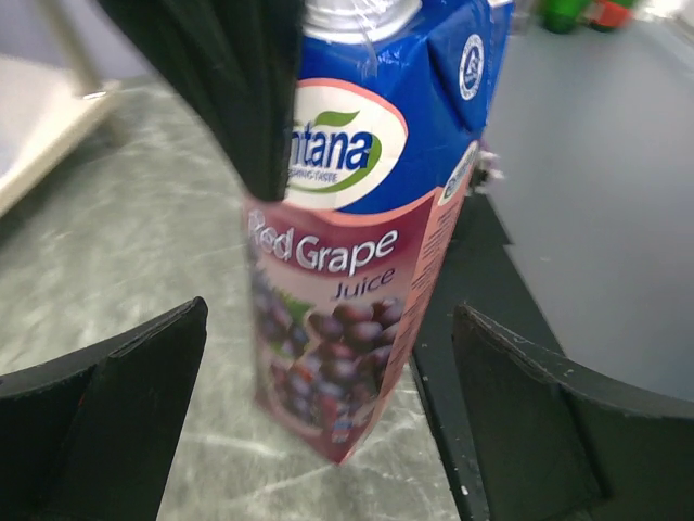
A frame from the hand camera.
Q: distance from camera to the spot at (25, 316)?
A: Approximately 35 cm
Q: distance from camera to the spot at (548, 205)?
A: Approximately 42 cm
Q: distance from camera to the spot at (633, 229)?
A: Approximately 41 cm
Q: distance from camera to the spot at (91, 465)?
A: Approximately 8 cm
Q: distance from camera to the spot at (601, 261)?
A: Approximately 38 cm
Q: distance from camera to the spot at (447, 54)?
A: Approximately 10 cm
